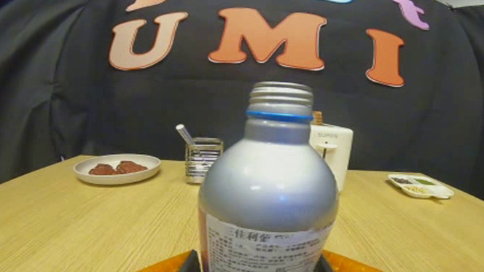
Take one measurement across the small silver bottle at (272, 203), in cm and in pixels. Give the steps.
True span ≈ 6.2 cm
Opposite edges: (199, 203), (337, 203)
Span in pixels = 337 - 199 = 138 px
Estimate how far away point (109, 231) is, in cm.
28.2
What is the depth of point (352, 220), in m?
0.348
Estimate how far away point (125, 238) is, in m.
0.274
